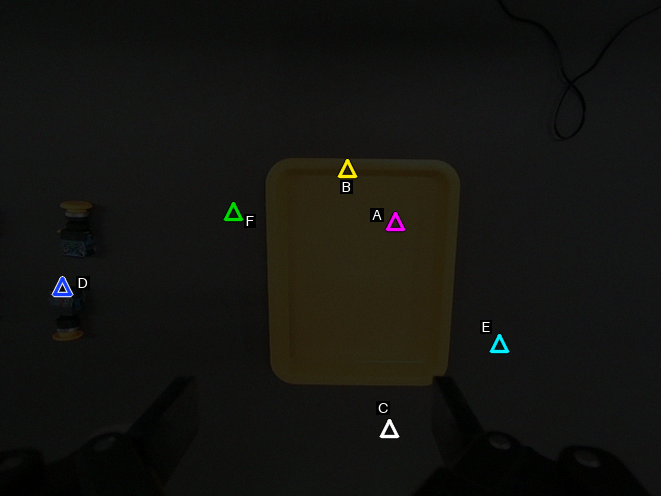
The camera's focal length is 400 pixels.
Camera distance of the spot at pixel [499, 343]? Measured from the camera, the spot at pixel [499, 343] is 0.614 meters away.
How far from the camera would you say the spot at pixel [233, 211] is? The depth at the spot at pixel [233, 211] is 0.585 meters.
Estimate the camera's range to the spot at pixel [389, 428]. The distance from the camera to the spot at pixel [389, 428] comes out to 0.647 meters.
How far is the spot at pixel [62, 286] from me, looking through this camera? The spot at pixel [62, 286] is at a depth of 0.609 meters.
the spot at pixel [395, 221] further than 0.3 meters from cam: yes
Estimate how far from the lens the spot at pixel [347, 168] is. In this image, the depth of the spot at pixel [347, 168] is roughly 0.544 meters.
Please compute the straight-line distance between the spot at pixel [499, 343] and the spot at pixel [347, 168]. distance from the spot at pixel [499, 343] to the spot at pixel [347, 168] is roughly 0.355 meters
